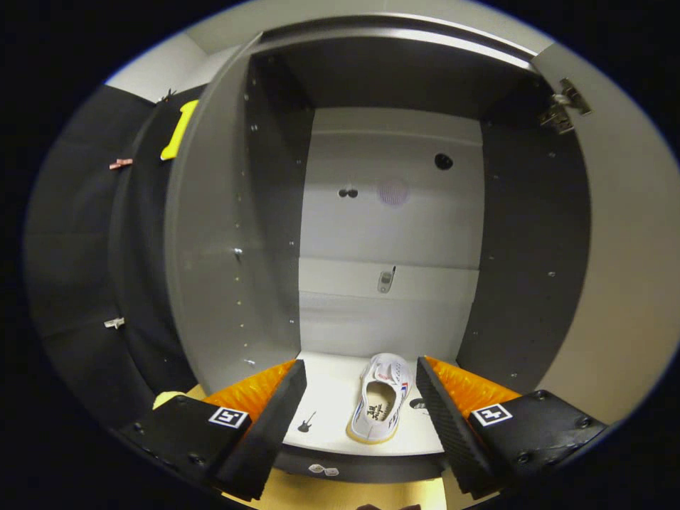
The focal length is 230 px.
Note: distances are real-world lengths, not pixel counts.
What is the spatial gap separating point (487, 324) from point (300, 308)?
0.364m

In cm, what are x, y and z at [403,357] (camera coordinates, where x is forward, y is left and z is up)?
(44.0, -13.2, -25.1)

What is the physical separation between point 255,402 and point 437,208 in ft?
1.417

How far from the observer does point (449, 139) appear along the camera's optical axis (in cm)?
38.8

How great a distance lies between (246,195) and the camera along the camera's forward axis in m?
0.251

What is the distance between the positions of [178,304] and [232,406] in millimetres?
115

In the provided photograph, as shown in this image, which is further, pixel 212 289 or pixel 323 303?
pixel 323 303

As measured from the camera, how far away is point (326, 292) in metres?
0.455

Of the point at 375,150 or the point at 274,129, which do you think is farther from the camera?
the point at 375,150

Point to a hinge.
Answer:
(564,104)

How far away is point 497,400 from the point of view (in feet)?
0.223

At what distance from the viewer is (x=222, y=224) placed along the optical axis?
0.695ft

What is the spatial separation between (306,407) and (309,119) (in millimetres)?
605

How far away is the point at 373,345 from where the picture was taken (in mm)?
450

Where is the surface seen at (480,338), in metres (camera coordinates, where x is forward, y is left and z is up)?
(0.340, -0.250, -0.172)

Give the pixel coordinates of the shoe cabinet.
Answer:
(393, 212)

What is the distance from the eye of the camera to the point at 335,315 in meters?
0.457

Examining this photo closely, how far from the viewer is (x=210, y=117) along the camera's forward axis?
0.503 ft

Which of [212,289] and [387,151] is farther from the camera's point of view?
[387,151]
